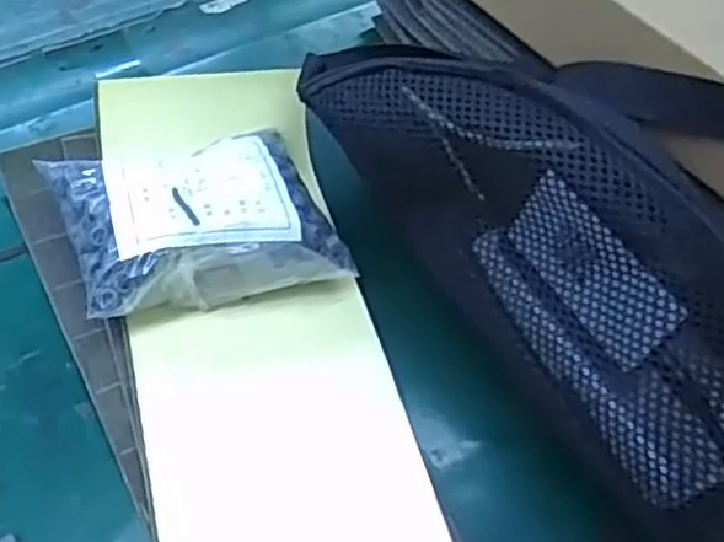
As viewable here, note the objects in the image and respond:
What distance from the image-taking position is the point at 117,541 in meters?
0.349

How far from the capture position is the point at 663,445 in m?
0.392

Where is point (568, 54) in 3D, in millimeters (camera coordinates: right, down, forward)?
(102, -115, 456)

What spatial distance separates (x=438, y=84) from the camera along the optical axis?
1.305ft

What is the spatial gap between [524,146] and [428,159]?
0.045 metres

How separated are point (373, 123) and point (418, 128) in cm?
2.2

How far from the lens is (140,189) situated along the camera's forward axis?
0.377 meters

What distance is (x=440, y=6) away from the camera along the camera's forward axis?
0.512m

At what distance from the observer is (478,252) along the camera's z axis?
41.7 centimetres

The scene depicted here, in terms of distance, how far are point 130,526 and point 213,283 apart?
11.3 centimetres

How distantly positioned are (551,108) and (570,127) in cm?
1.1

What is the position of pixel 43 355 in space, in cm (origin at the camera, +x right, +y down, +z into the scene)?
(-15.2, 4.1, 38.1)

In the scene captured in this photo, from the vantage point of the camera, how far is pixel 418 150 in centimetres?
41.3

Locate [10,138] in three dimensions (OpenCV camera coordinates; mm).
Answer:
(-201, -75, 440)

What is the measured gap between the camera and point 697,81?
416mm

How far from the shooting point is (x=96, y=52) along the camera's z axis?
48.8cm
